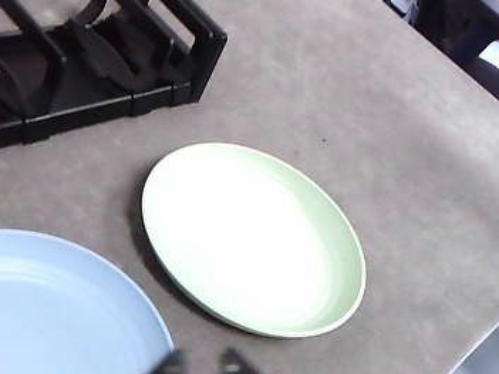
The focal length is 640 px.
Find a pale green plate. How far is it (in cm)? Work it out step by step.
Pixel: (250, 238)
Endpoints: (159, 160), (345, 319)
Apparent span = √((345 − 159)² + (319 − 160)²) = 245 px
Physical span ≈ 20.1 cm
Distance = focal length × physical span / apparent span = 640 × 20.1 / 245 = 52.5 cm
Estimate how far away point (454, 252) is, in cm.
65.2
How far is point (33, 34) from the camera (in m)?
0.500
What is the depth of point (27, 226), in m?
0.478
